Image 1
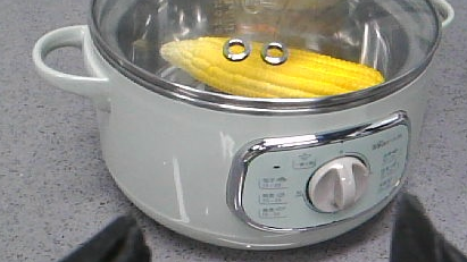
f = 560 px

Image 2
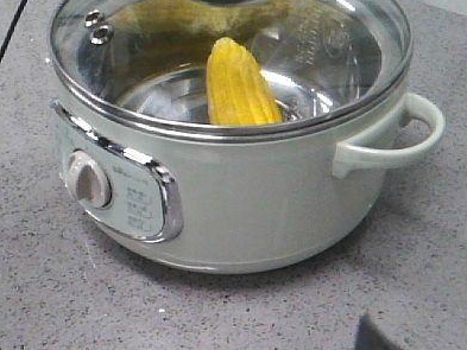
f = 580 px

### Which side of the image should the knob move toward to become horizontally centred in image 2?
right

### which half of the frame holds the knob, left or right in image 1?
right

